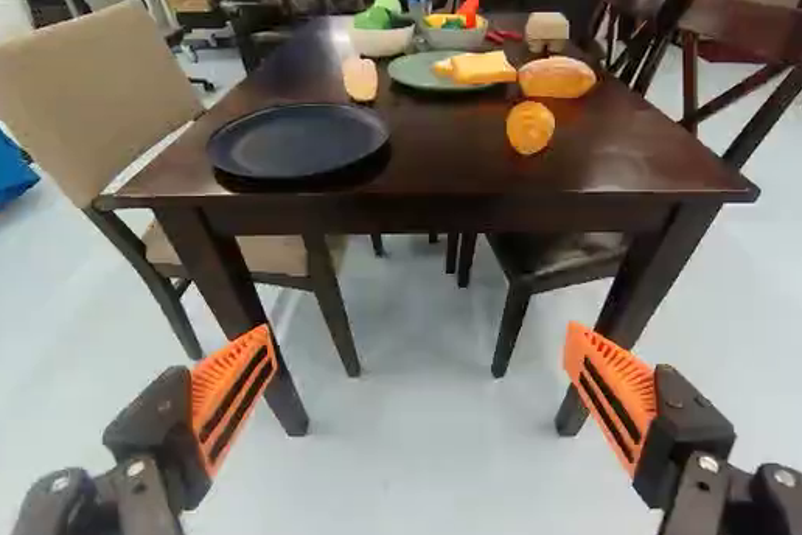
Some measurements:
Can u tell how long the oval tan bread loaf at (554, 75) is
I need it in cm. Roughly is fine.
13 centimetres
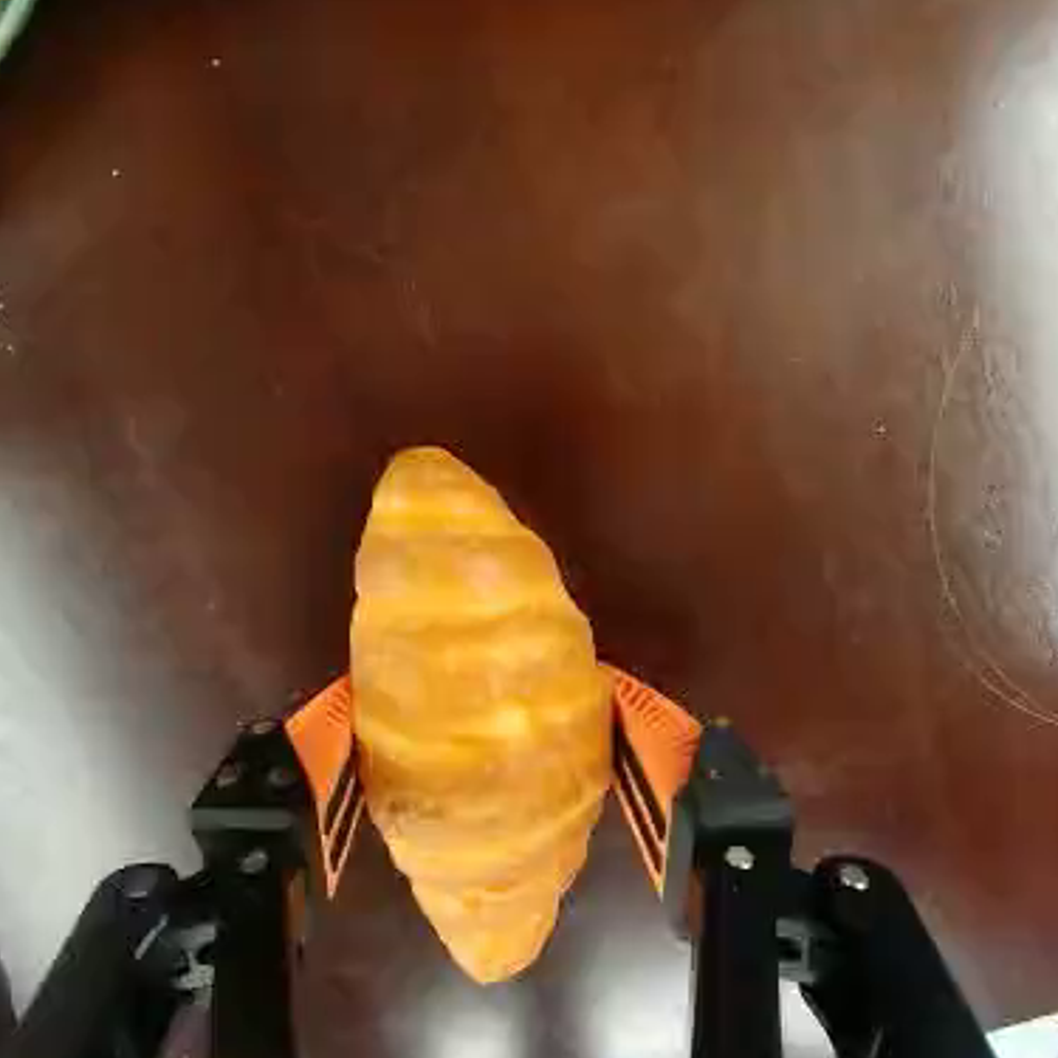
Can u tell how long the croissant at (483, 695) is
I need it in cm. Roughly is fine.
13 centimetres
